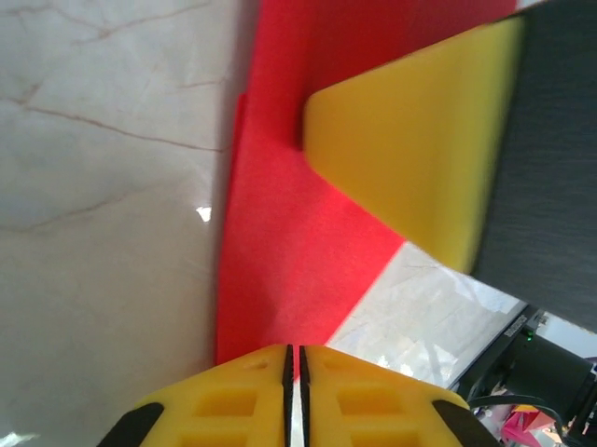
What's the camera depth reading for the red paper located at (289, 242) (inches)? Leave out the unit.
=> 3.6
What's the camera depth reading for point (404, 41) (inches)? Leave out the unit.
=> 3.5
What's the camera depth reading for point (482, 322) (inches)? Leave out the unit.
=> 10.8
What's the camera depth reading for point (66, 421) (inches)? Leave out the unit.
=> 2.7
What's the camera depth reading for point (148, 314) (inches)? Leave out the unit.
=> 2.8
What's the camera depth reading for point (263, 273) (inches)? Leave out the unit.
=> 3.5
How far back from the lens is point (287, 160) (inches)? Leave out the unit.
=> 3.1
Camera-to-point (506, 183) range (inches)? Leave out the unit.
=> 1.9
